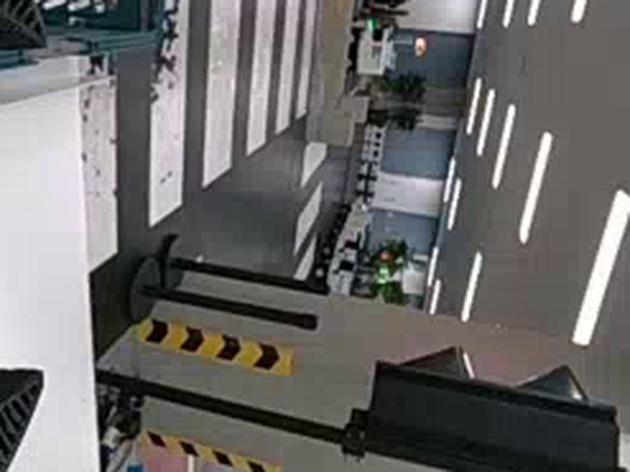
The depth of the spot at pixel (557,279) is five hundred twenty-one centimetres.
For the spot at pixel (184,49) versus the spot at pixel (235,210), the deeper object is the spot at pixel (235,210).
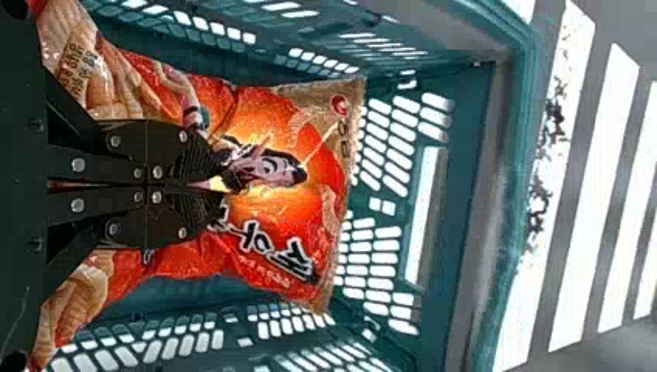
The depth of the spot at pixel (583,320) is two hundred seventy-four centimetres.
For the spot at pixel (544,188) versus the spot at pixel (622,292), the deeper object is the spot at pixel (622,292).
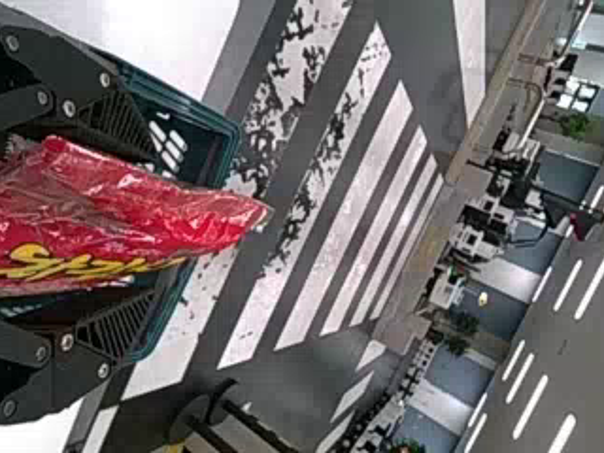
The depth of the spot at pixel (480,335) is one thousand three hundred eighty-nine centimetres.
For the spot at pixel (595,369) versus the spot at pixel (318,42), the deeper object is the spot at pixel (595,369).
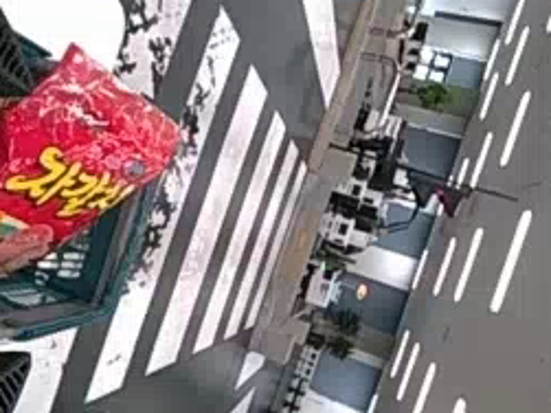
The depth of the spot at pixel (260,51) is three hundred thirty-eight centimetres.
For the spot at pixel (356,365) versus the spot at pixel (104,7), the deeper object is the spot at pixel (356,365).
